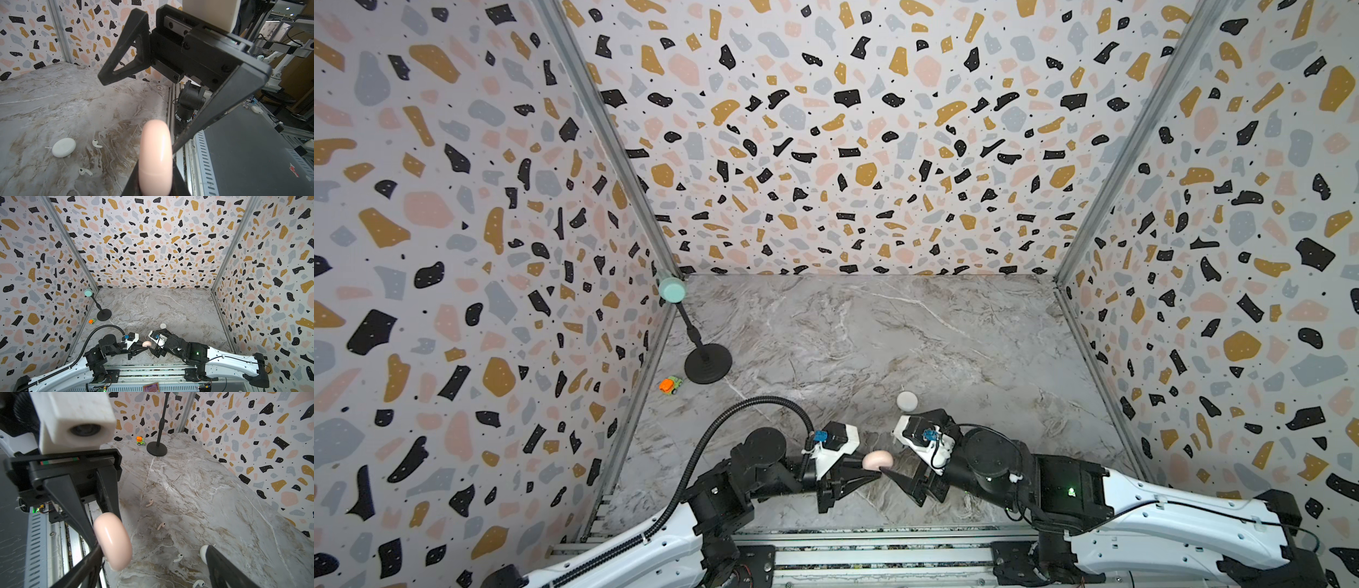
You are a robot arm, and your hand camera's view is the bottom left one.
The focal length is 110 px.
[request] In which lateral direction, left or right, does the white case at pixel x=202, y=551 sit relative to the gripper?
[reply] Right!
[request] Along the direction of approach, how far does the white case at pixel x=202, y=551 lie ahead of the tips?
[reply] About 5.8 in along the axis.
